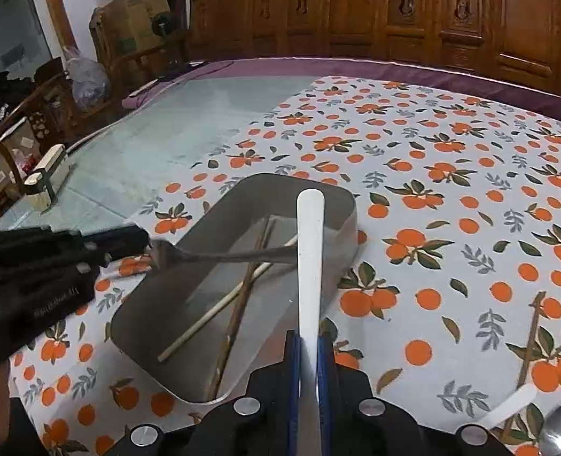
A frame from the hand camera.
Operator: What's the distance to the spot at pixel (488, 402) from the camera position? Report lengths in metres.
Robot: 0.166 m
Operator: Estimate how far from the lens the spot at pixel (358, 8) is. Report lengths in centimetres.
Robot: 112.3 cm
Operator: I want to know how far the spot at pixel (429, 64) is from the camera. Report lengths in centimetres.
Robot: 105.8 cm
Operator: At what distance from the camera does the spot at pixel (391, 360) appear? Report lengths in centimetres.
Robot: 21.0 cm
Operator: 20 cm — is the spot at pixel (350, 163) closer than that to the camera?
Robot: nope
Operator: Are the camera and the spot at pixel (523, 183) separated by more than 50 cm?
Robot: nope
